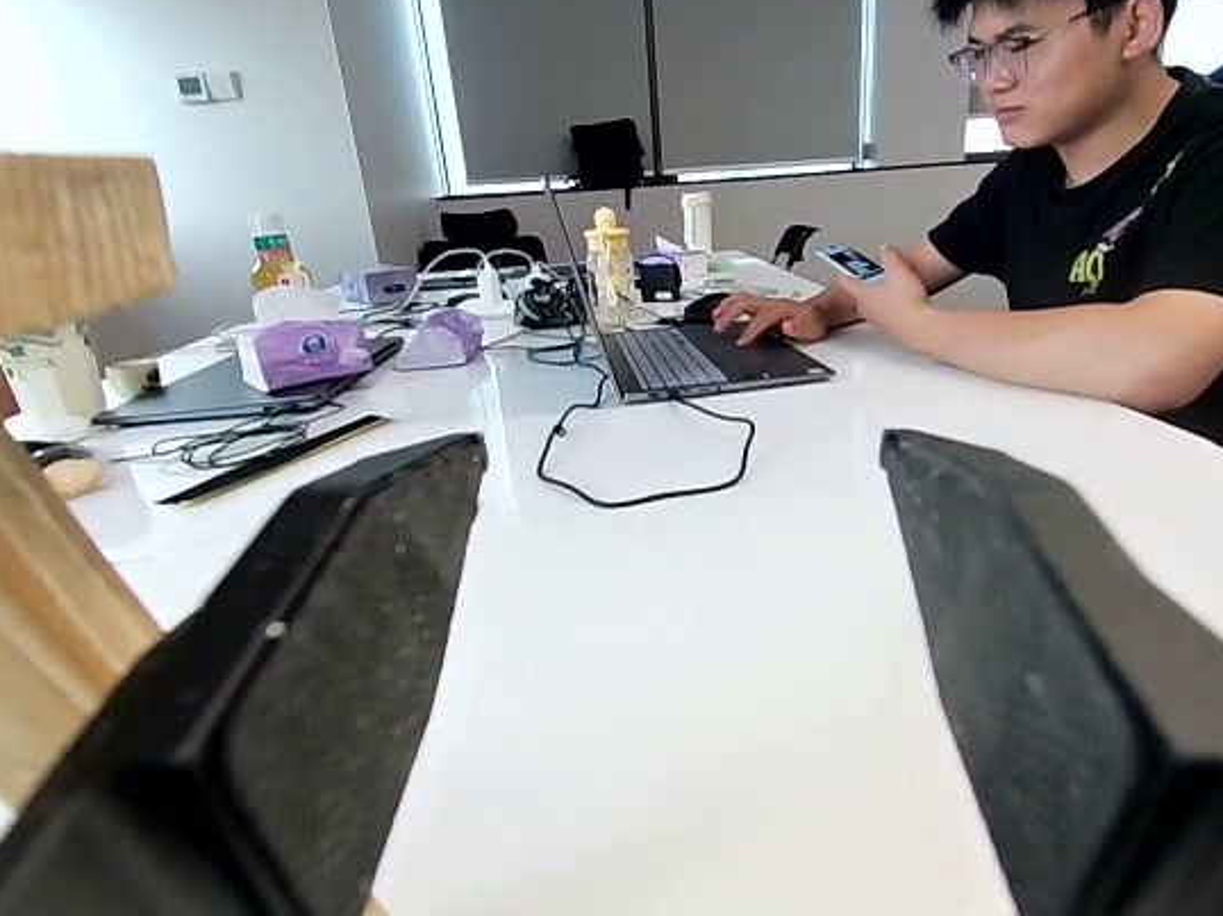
Operator: If you stood in front of the camera looking at it, would the bottle at <278, 269> be on your left?
Robot: no
Operator: If the laptop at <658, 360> and the bottle at <278, 269> swapped places, would the laptop end up farther left in the picture?
Robot: yes
